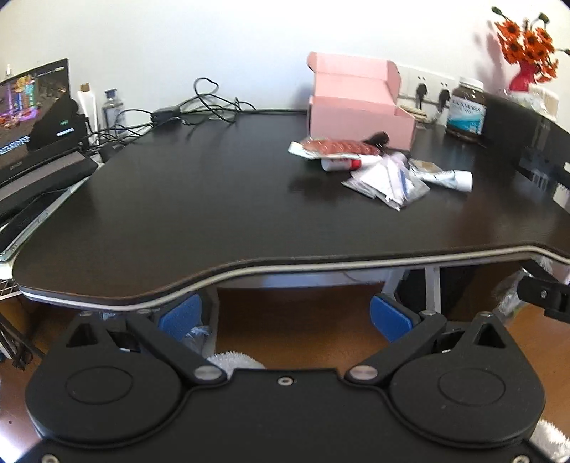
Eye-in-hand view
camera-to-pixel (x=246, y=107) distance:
63 cm.
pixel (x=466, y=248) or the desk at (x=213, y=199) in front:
Pixel (x=466, y=248).
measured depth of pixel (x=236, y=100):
59 cm.
